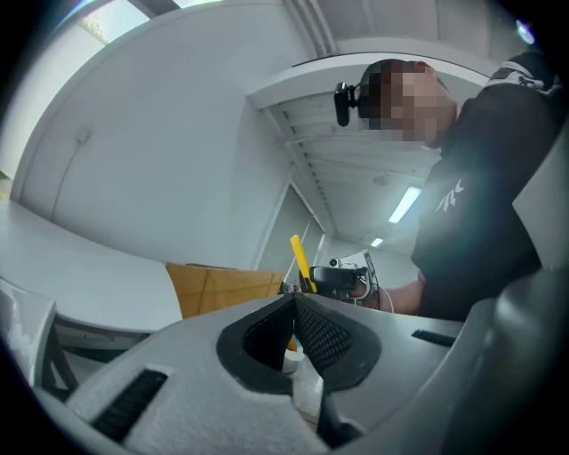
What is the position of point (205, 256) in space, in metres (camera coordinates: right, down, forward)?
(-0.790, 0.294, 1.193)

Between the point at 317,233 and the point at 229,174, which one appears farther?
the point at 317,233

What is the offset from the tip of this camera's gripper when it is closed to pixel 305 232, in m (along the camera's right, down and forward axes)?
(0.527, 0.106, 3.565)

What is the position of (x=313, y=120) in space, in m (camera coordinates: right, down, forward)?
(0.336, -1.310, 1.382)

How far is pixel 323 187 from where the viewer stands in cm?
261.4

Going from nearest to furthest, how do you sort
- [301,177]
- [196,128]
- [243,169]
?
1. [196,128]
2. [243,169]
3. [301,177]

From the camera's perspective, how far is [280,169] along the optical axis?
74.25 inches

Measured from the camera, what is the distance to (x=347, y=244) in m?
4.60

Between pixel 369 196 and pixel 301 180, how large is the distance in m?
1.31

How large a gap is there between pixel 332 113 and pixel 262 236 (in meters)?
1.81

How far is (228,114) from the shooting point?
1013 mm

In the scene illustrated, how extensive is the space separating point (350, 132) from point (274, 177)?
1155 millimetres

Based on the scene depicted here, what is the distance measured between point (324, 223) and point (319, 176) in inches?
79.05

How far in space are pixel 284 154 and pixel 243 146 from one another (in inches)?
30.53

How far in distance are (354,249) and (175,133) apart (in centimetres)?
517.7

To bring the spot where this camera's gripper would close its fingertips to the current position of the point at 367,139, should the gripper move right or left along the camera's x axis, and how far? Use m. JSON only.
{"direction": "right", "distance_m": 0.987}

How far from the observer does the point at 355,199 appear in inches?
99.04

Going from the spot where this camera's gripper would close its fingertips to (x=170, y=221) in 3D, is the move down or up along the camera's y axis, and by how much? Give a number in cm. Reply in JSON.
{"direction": "up", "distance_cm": 9.2}

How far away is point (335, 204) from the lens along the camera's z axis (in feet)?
9.91

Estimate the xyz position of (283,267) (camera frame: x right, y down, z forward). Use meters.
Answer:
(-0.068, 0.949, 3.064)

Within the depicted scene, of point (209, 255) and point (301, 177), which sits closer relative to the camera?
point (209, 255)

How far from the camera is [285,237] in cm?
284.0

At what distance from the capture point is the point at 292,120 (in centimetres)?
147.1

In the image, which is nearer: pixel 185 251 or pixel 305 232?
pixel 185 251

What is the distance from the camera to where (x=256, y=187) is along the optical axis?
5.207 ft

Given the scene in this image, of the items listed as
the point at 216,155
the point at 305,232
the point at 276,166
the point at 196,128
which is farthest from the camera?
the point at 305,232

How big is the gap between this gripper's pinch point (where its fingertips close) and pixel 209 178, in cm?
128.2
